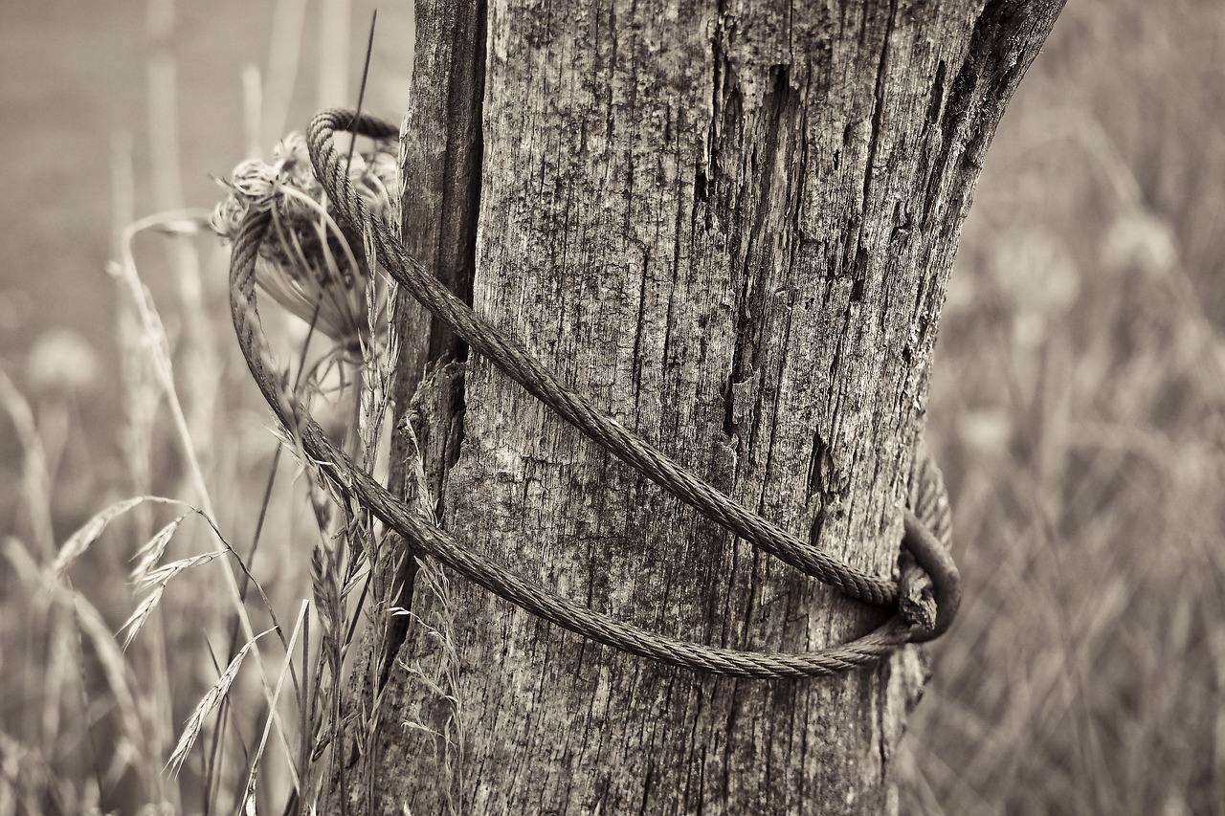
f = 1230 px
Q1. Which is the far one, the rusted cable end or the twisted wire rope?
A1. The rusted cable end.

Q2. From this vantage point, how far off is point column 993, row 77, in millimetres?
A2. 365 millimeters.

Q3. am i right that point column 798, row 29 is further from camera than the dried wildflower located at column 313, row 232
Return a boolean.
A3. False

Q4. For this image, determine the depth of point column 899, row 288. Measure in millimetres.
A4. 371 millimeters.

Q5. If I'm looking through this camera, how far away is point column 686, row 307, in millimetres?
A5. 358 millimeters.

